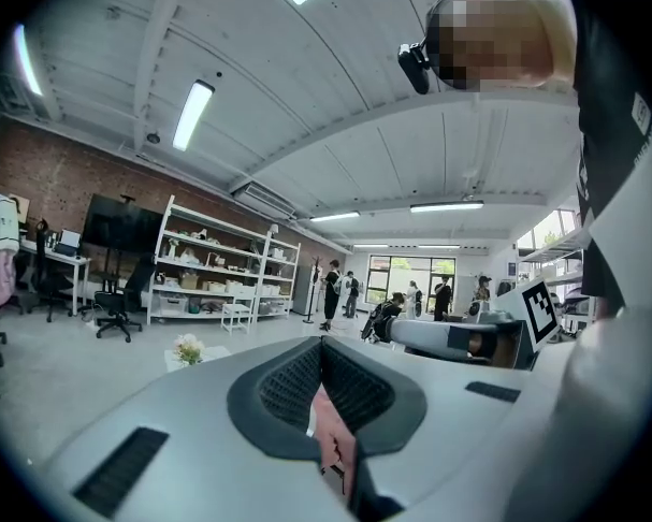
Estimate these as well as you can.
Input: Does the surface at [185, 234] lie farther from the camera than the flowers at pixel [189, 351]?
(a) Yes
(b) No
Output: a
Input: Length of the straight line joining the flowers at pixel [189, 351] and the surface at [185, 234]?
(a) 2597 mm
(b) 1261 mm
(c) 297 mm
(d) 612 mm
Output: a
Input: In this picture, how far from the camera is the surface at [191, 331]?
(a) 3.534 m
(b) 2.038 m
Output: b
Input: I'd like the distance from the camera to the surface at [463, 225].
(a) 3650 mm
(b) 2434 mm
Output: a
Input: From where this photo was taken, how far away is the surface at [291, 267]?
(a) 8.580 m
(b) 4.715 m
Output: b
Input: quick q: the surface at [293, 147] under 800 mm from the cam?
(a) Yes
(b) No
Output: b
